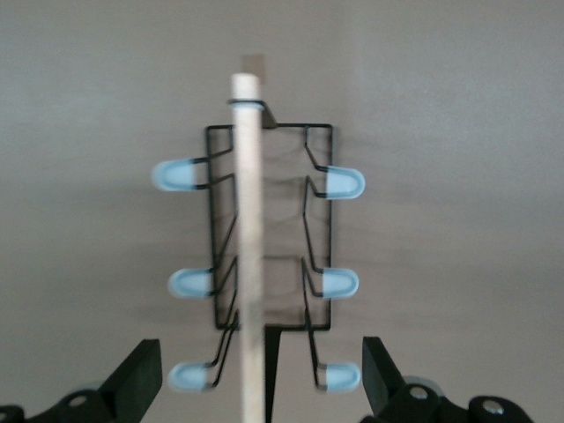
<question>If I drew a straight line from the surface at (106, 382) to the surface at (295, 263), how long would it be? No need to be exact.</question>
<answer>27 centimetres</answer>
<question>How far does the camera sit from the surface at (408, 194)? No need to be exact.</question>
<answer>36 centimetres</answer>
<question>I want the one farther from the camera, the surface at (90, 350) or the surface at (106, 382).</question>
<answer>the surface at (90, 350)</answer>
<question>What's the distance to the surface at (390, 250) from the camera position? No need to be exact.</question>
<answer>37 centimetres</answer>
<question>Find the real distance, not the image one, between the surface at (390, 250) and the surface at (545, 109). No need to be exact.</question>
<answer>21 centimetres</answer>
